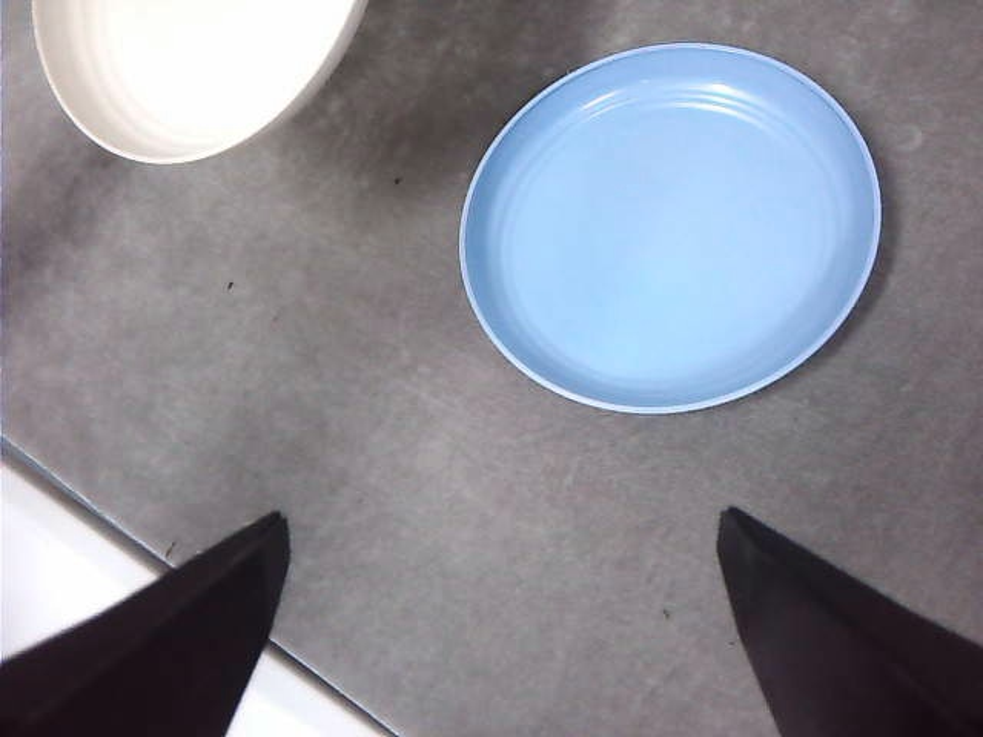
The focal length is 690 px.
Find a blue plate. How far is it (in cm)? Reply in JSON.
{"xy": [671, 223], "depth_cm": 35.8}
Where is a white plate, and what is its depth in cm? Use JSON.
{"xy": [186, 69], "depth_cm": 36.1}
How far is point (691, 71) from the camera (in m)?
0.370
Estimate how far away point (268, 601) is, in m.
0.113
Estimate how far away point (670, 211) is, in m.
0.360
